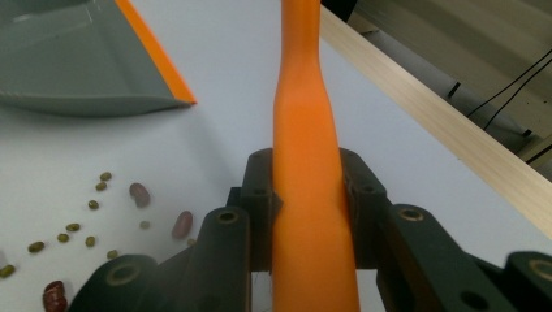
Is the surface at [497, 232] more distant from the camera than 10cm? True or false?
True
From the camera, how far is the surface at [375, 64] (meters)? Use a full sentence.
The z-distance from the camera to the surface at [375, 64] is 0.349m.
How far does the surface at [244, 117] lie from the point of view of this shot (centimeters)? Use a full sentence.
From the viewpoint of this photo, the surface at [244, 117] is 22.2cm away.
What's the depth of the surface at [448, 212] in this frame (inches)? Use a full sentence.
The camera sees the surface at [448, 212] at a depth of 7.8in.
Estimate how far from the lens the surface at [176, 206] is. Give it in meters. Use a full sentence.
The surface at [176, 206] appears at a camera distance of 0.165m.
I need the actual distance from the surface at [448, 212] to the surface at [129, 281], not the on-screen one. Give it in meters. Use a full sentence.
Measured point to point, the surface at [448, 212] and the surface at [129, 281] are 0.207m apart.
